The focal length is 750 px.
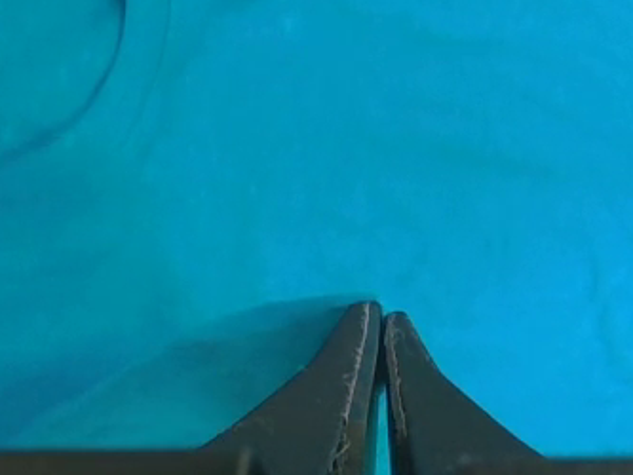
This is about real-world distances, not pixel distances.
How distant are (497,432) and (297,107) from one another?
9.79 inches

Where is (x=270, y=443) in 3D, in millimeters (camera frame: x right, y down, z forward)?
(-5, 22, 82)

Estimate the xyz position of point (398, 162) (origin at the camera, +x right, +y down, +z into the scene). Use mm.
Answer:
(38, -34, 340)

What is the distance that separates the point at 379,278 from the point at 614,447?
0.177 metres

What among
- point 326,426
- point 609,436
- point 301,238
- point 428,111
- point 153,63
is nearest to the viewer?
point 326,426

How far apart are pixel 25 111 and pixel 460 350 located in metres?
0.212

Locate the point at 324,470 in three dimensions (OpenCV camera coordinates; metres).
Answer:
(0.001, 0.022, 0.072)

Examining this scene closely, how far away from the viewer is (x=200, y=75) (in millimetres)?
301

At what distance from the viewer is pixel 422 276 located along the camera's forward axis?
1.126ft

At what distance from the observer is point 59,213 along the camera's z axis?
275mm

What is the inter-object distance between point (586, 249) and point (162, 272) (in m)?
0.228

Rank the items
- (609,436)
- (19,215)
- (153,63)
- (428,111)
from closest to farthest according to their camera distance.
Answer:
(19,215), (153,63), (428,111), (609,436)

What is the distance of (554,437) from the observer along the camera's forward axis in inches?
14.72

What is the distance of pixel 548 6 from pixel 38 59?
0.843ft

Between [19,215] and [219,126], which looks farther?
[219,126]

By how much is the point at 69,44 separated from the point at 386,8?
14.2 centimetres

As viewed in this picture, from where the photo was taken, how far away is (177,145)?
296 mm

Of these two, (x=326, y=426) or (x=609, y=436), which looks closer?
(x=326, y=426)

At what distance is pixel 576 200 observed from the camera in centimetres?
39.0

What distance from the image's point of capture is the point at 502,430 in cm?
8.2

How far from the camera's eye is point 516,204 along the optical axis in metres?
0.371

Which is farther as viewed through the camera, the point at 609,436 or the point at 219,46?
the point at 609,436

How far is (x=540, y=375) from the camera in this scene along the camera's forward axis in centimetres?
37.2
